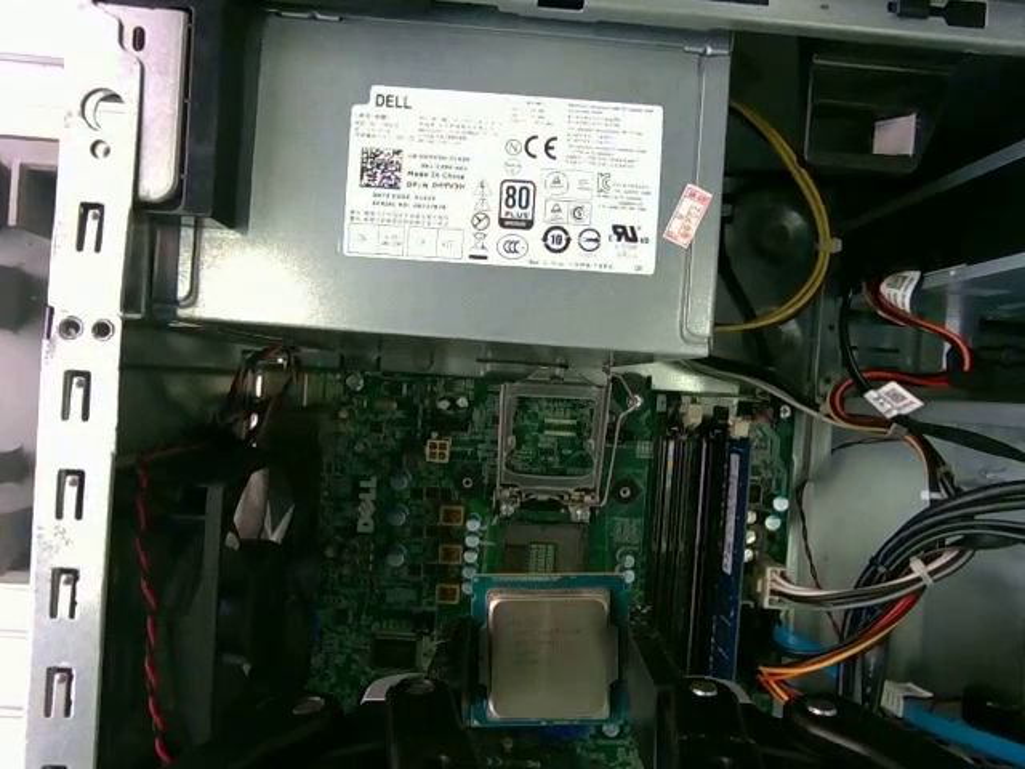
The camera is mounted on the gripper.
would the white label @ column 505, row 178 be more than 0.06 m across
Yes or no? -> No
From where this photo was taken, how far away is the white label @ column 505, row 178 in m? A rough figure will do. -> 0.16 m
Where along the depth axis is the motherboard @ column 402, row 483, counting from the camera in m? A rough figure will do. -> 0.29 m
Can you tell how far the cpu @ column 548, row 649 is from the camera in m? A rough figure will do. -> 0.15 m
